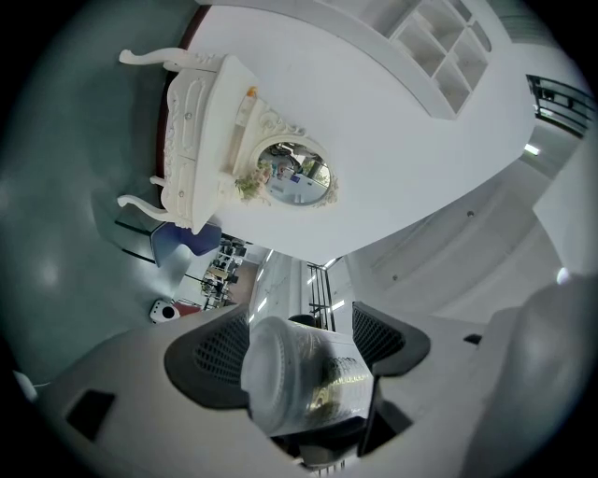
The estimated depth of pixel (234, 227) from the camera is 1.32 m.
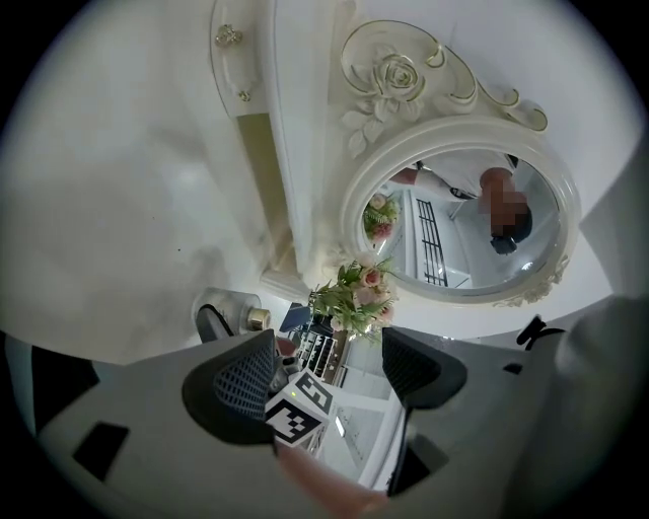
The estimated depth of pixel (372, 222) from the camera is 0.43 m.
